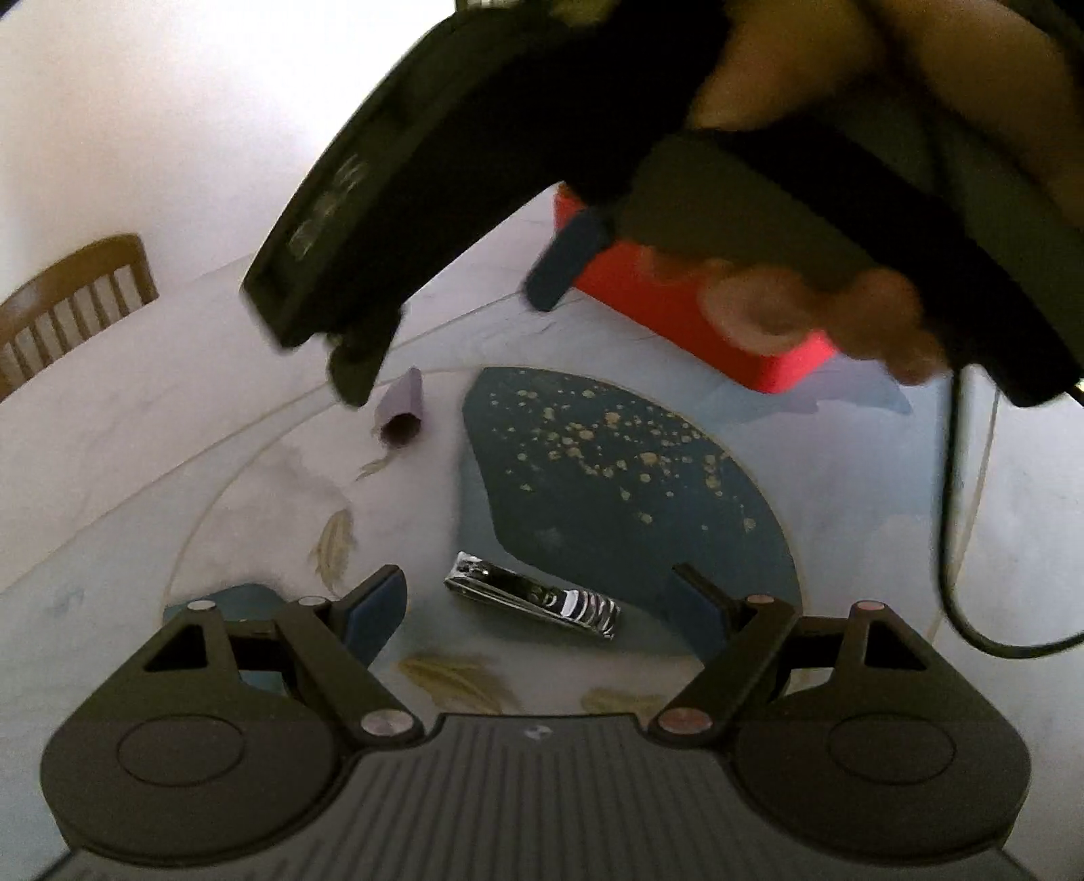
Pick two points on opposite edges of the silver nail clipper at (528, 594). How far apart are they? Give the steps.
Real size ≈ 5.7 cm
Opposite edges: (450, 570), (616, 621)
Size in the image = √((616 - 450)² + (621 - 570)²) = 174 px
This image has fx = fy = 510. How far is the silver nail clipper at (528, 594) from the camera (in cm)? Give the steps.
Distance from the camera = focal length · real size / size in the image = 510 · 5.7 / 174 = 16.7 cm
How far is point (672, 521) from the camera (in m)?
0.185
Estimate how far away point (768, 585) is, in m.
0.162
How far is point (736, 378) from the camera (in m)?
0.245
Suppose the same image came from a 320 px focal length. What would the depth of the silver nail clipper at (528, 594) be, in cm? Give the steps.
Distance from the camera = focal length · real size / size in the image = 320 · 5.7 / 174 = 10.5 cm
